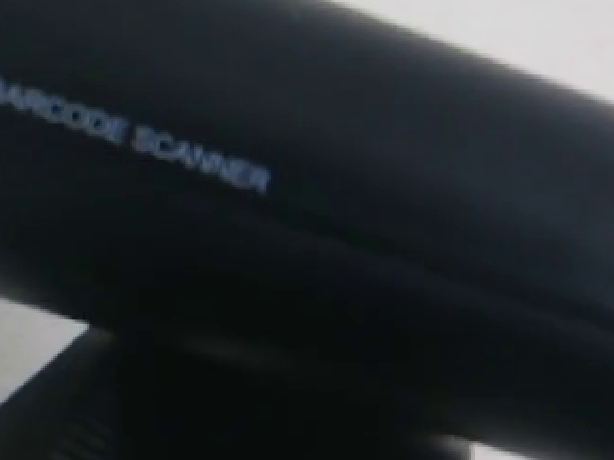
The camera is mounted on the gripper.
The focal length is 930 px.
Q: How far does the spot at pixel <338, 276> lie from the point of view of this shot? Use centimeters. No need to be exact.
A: about 8 cm
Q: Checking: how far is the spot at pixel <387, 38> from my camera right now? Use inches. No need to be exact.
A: about 3 in
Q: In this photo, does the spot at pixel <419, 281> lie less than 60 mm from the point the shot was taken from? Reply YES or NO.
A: NO
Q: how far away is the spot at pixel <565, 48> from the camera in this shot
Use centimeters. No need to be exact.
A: about 24 cm
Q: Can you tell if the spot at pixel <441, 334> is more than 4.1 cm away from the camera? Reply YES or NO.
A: YES
